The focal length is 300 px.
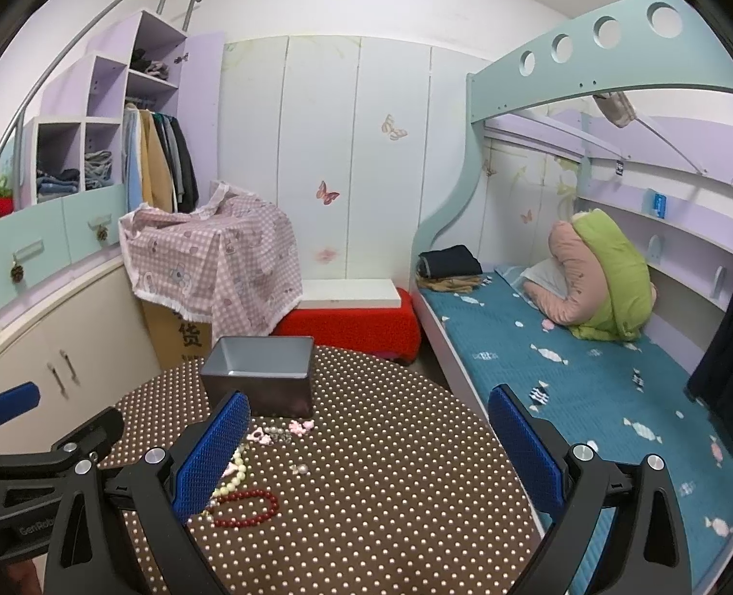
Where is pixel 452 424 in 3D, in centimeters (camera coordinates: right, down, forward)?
(11.2, 16.5, 35.5)

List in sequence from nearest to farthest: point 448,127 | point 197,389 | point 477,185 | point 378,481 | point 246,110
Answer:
point 378,481 → point 197,389 → point 246,110 → point 448,127 → point 477,185

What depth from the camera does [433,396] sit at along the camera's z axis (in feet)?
1.342

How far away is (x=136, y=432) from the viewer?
0.289m

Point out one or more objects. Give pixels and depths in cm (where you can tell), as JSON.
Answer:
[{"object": "dark red bead bracelet", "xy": [248, 509]}, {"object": "blue cover", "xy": [588, 390], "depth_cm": 78.9}]

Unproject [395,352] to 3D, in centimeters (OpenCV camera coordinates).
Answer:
(15.4, 29.4, 158.8)

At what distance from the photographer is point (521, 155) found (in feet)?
5.032

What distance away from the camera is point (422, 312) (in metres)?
1.538

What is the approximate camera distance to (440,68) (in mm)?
1318

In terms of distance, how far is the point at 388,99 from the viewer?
1.391 meters

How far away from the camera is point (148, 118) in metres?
0.888

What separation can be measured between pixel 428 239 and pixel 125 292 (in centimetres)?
155.6

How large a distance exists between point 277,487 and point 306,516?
0.157ft

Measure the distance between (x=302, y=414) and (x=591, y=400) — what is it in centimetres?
94.0

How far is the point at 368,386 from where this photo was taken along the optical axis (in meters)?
0.430

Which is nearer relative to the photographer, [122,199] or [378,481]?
[378,481]

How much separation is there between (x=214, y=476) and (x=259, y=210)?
1.382m

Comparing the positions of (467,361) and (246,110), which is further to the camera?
(246,110)
